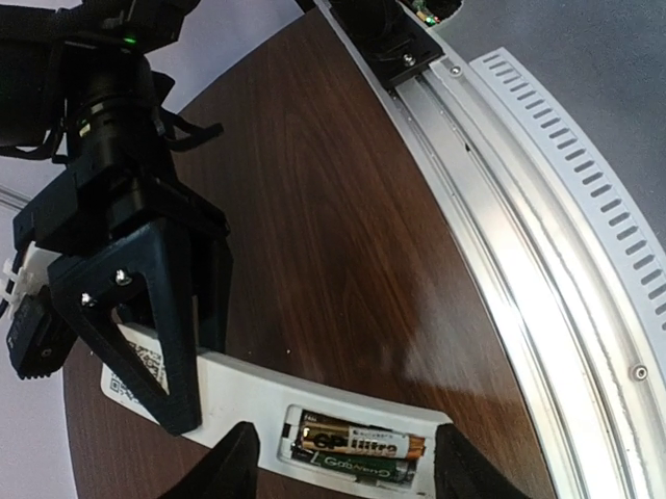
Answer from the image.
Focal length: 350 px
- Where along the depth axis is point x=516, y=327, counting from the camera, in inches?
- 7.9 in
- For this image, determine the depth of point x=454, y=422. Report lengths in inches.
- 8.0 in
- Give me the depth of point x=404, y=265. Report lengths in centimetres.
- 25.1 cm
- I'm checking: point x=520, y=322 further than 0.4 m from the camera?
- Nope
